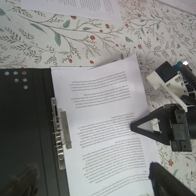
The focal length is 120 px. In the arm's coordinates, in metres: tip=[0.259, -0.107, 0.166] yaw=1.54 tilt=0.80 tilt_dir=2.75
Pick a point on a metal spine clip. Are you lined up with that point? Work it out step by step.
Metal spine clip: at (60, 133)
Going straight down, the gripper lands at: (68, 151)
Gap right in the image ≈ -0.018 m
Gap up in the image ≈ 0.032 m
Image right, in the arm's axes = (cos(yaw), sin(yaw)) = (cos(1.54), sin(1.54)) = (0.031, 1.000)
Image up, in the arm's axes = (-sin(yaw), cos(yaw)) = (-1.000, 0.031)
Move = gap right × image right + gap up × image up = -0.018 × (0.031, 1.000) + 0.032 × (-1.000, 0.031) = (-0.033, -0.017) m
Goal = tip + move = (0.259, -0.107) + (-0.033, -0.017) = (0.226, -0.124) m
Distance to move = √((-0.033)² + (-0.017)²) = 0.037 m
Lined up (within 0.02 m)? 0.037 ≥ 0.02, so no
